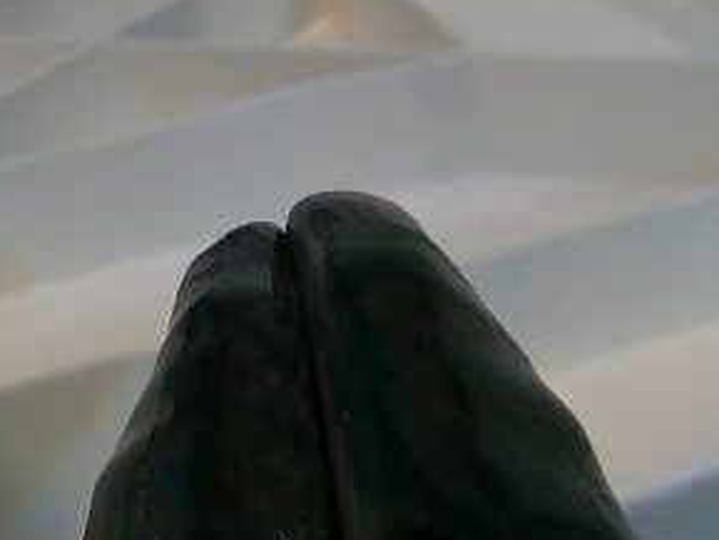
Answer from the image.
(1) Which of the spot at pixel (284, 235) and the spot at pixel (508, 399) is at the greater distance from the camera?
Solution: spot at pixel (284, 235)
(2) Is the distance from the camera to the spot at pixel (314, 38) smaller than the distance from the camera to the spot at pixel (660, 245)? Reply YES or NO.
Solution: NO
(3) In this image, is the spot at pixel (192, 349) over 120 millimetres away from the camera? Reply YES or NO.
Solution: NO
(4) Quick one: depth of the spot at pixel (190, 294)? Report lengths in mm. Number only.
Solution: 82
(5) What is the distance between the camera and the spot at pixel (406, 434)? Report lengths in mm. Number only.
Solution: 65
